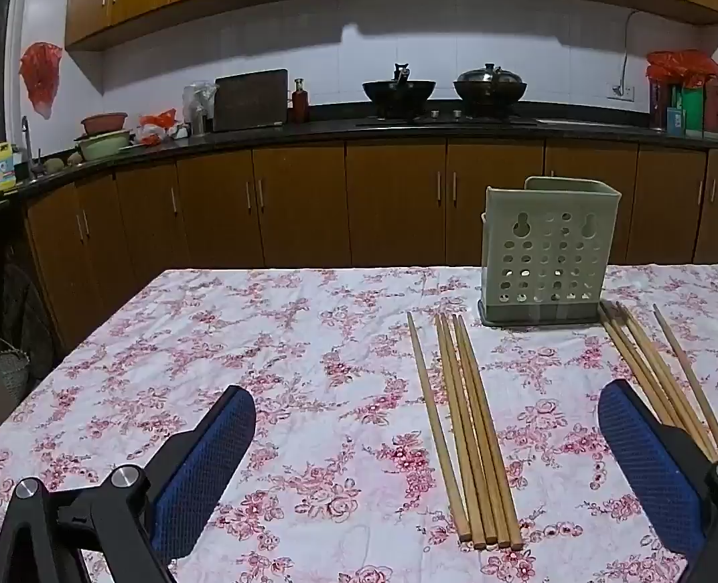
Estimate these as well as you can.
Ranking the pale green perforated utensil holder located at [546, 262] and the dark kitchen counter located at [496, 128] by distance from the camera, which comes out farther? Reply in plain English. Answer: As for the pale green perforated utensil holder located at [546, 262] and the dark kitchen counter located at [496, 128], the farther away is the dark kitchen counter.
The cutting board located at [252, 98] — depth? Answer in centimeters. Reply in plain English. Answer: Seen from the camera, the cutting board located at [252, 98] lies at a depth of 192.5cm.
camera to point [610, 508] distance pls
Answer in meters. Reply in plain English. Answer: In camera coordinates, point [610, 508] has a depth of 0.192m.
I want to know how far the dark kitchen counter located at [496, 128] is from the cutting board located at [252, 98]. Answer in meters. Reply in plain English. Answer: The real-world distance between the dark kitchen counter located at [496, 128] and the cutting board located at [252, 98] is approximately 1.267m.
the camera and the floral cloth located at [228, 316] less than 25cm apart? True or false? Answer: false
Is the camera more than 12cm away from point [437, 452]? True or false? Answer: true
